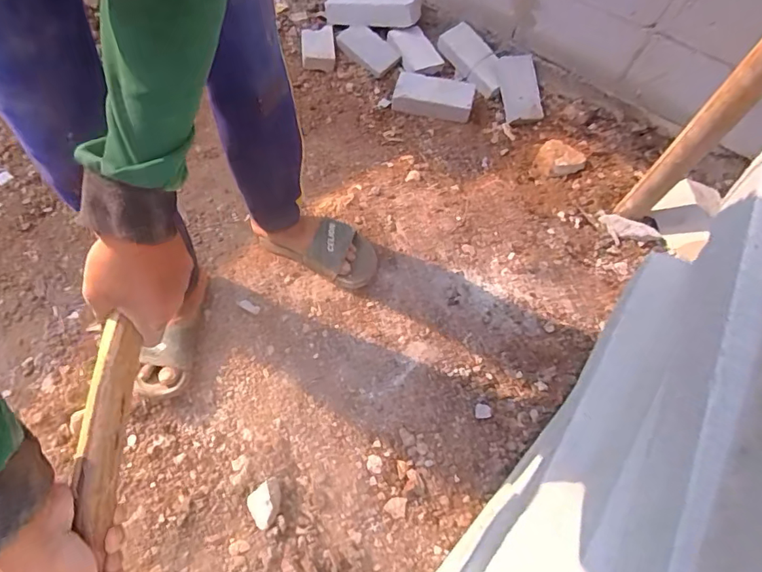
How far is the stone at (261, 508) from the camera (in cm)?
76.6
